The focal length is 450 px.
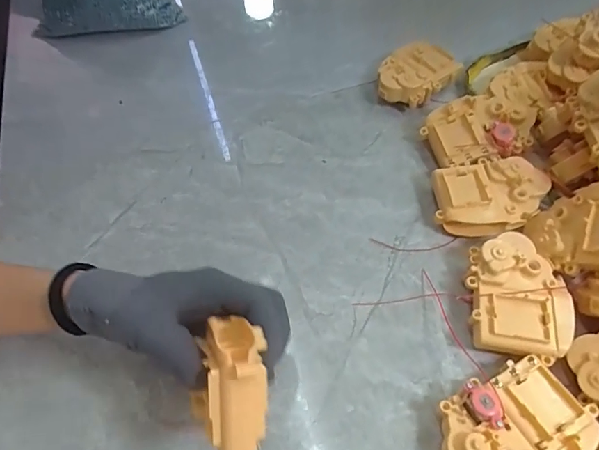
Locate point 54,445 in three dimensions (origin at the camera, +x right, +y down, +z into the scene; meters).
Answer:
(-0.176, 0.159, 0.322)

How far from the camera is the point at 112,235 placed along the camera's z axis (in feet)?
1.441

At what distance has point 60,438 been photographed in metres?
0.325

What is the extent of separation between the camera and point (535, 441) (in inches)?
11.49

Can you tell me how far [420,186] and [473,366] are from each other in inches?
7.20

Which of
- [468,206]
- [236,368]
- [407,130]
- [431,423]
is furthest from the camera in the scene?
[407,130]

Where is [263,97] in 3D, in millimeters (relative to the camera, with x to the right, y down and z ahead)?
(-43, -152, 534)

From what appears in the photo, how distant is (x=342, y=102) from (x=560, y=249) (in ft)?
0.928

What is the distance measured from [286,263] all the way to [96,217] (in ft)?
0.666

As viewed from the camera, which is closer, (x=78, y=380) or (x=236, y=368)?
(x=236, y=368)

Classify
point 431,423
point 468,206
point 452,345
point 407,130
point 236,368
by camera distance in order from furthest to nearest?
point 407,130, point 468,206, point 452,345, point 431,423, point 236,368

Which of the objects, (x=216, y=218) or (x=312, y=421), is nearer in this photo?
(x=312, y=421)

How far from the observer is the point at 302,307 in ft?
1.250

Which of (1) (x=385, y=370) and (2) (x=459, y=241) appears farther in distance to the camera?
(2) (x=459, y=241)

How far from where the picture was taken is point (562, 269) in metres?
0.363

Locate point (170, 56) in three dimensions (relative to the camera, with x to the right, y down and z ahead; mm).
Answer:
(-208, -273, 723)

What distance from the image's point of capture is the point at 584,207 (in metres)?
0.368

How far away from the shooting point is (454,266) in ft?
1.313

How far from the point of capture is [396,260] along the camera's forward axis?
0.405m

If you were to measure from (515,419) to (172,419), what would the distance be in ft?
0.797

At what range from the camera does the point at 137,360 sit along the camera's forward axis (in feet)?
1.173

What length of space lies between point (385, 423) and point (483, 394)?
0.073 meters

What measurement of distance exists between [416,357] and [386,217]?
0.445ft
